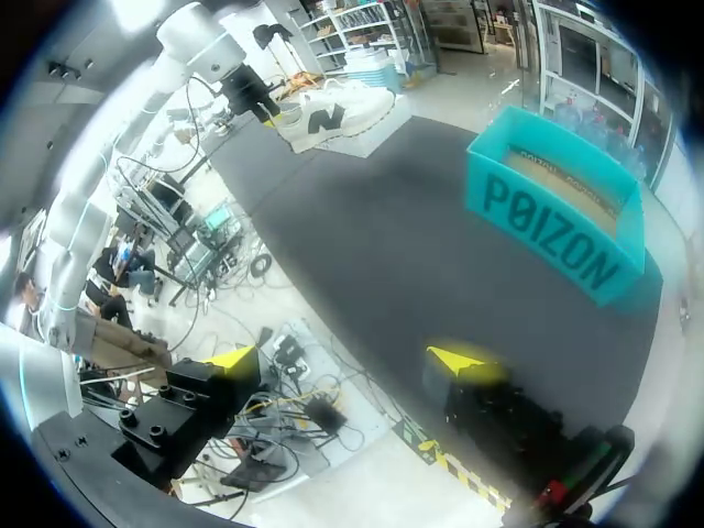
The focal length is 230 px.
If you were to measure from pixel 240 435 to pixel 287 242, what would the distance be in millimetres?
898

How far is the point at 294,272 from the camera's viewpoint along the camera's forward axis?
55.4 cm

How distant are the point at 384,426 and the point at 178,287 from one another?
2431 mm

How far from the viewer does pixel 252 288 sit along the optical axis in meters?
1.64

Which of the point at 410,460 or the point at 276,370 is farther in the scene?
the point at 276,370

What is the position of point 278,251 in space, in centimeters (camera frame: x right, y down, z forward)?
(-17.6, -4.1, 60.7)

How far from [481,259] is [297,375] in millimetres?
1018

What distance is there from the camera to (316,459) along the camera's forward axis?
0.76 meters

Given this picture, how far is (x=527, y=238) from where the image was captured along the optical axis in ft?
1.16

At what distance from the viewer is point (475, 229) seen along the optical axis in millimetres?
430

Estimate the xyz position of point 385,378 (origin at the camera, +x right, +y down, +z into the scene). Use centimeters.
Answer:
(7.2, 19.8, 37.0)

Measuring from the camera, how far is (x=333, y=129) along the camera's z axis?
18.00 inches

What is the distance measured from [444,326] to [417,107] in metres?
2.69

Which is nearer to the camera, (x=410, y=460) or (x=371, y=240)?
(x=371, y=240)

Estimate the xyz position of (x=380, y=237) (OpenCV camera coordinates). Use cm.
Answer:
(7.9, -6.6, 51.0)

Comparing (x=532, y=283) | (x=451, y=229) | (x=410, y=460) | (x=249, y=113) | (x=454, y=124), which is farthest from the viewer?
(x=454, y=124)

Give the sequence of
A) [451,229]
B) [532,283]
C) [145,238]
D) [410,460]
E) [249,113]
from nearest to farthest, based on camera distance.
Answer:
1. [532,283]
2. [451,229]
3. [410,460]
4. [249,113]
5. [145,238]

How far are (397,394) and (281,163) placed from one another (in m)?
0.88

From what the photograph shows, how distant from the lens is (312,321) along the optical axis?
1309mm

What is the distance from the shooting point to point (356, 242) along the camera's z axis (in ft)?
1.73

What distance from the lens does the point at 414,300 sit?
416 millimetres

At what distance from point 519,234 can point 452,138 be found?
0.40 m

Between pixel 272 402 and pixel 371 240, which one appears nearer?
pixel 371 240
